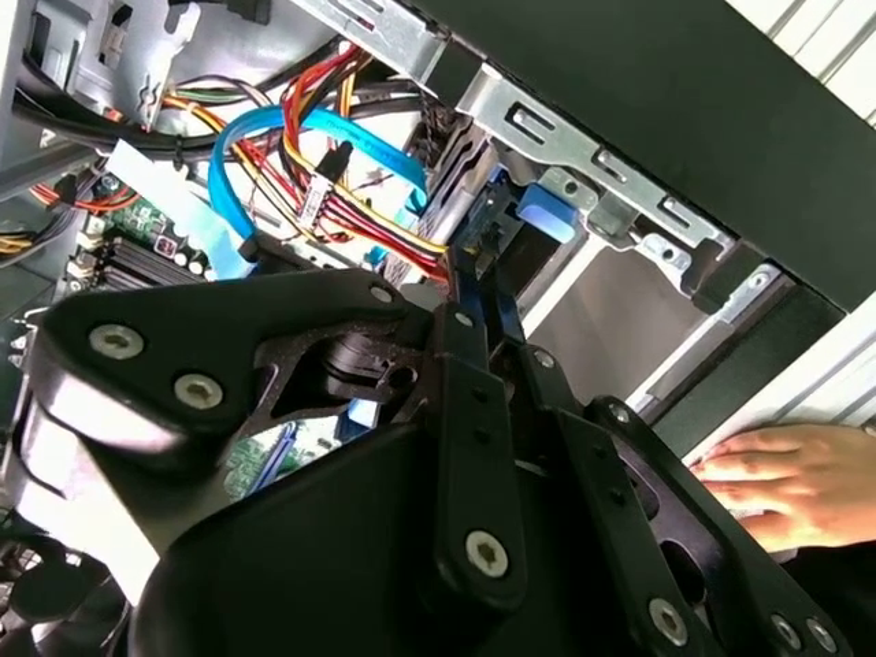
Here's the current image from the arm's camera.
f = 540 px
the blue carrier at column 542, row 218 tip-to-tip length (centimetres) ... 1.7
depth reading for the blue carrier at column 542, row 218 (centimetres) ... 15.1
